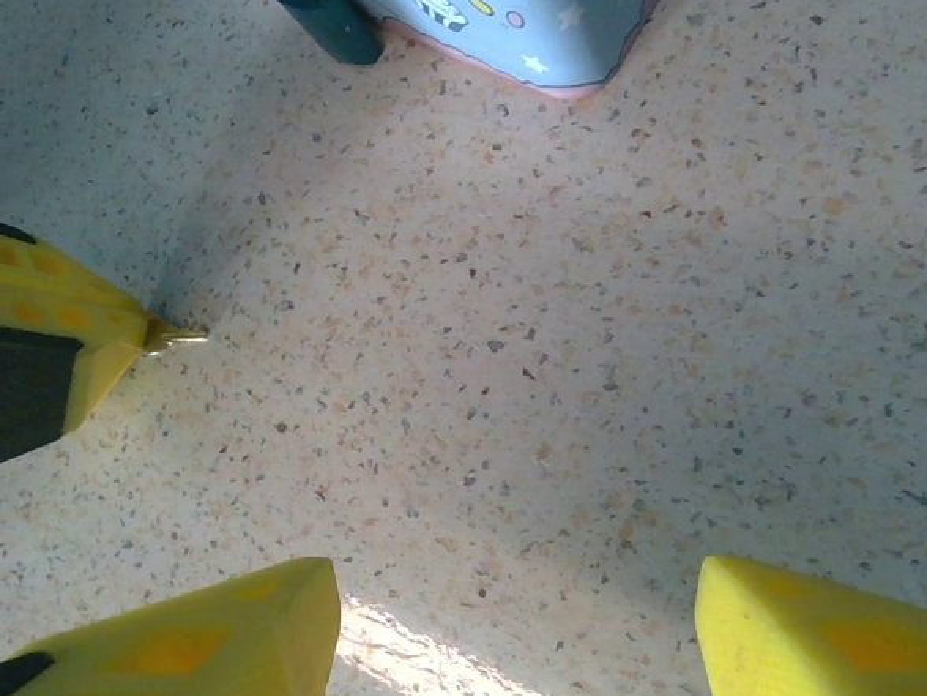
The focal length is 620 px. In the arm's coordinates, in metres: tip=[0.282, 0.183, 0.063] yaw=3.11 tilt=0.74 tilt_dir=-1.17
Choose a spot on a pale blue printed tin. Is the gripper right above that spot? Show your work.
Pale blue printed tin: at (505, 13)
Going straight down, the gripper lands at: (599, 551)
Error right in the picture ~ -0.007 m
Error up in the picture ~ 0.115 m
Picture right, in the arm's axes = (cos(yaw), sin(yaw)) = (cos(3.11), sin(3.11)) = (-1.000, 0.032)
Picture up, in the arm's axes = (-sin(yaw), cos(yaw)) = (-0.032, -1.000)
Move = error right * picture right + error up * picture up = -0.007 * (-1.000, 0.032) + 0.115 * (-0.032, -1.000) = (0.003, -0.115) m
Goal = tip + move = (0.282, 0.183) + (0.003, -0.115) = (0.285, 0.068) m
Length of the move = sqrt(0.003**2 + (-0.115)**2) = 0.115 m
Lined up (within 0.02 m)? 0.115 >= 0.02, so no
